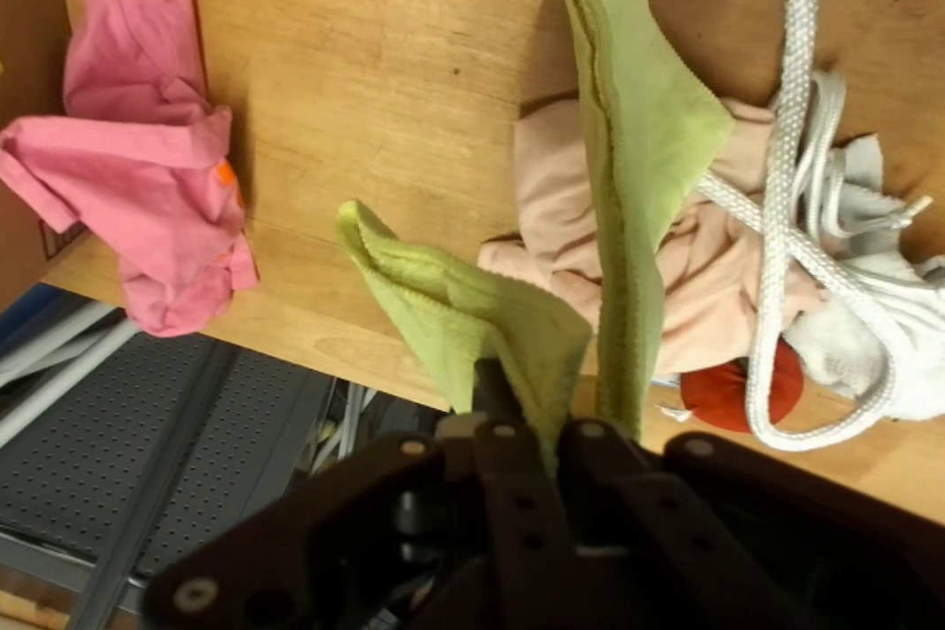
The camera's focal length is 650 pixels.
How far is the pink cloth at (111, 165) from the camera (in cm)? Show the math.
True size: about 14.9 cm
Edge pixels: (4, 182), (227, 147)
Size in the image = sqrt((227 - 4)^2 + (182 - 147)^2) = 226 px
Depth = focal length * true size / size in the image = 650 * 14.9 / 226 = 42.9 cm
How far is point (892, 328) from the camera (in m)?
0.411
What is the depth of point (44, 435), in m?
1.146
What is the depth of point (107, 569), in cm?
92.9
